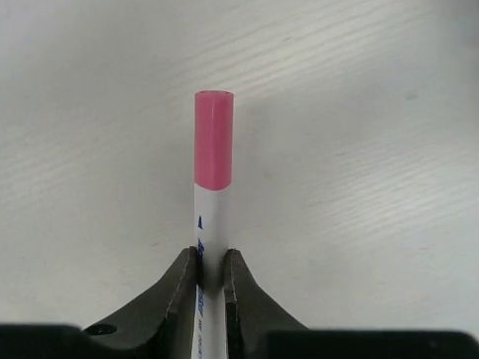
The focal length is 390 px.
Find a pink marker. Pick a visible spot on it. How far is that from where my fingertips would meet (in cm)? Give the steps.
Where the fingertips would meet: pixel (212, 260), depth ≈ 14.9 cm
Pink marker: pixel (214, 104), depth ≈ 11.8 cm
Ahead = object depth − fingertip depth = 11.8 − 14.9 = -3.1 cm
Right of the fingertips ≈ 0.2 cm
Down from the fingertips ≈ -5.1 cm
Total distance = √(ahead² + right² + down²) = √((-3.1)² + 0.2² + (-5.1)²) = 6.0 cm
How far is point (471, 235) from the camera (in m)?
0.213
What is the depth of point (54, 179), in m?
0.234
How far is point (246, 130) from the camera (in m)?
0.213
